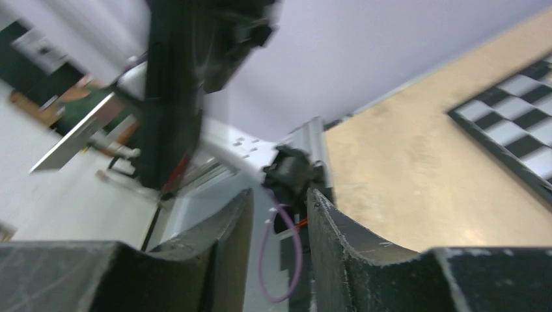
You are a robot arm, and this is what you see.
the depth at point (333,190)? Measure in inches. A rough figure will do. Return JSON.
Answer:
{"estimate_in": 23}
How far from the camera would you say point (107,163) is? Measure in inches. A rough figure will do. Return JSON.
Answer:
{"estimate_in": 111}
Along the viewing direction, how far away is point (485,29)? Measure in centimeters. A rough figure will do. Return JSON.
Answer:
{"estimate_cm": 61}
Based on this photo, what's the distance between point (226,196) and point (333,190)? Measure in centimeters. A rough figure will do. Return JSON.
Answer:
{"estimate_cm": 35}
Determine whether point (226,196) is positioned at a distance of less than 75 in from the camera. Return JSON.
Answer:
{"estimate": true}
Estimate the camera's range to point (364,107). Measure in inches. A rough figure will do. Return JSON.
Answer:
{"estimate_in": 28}
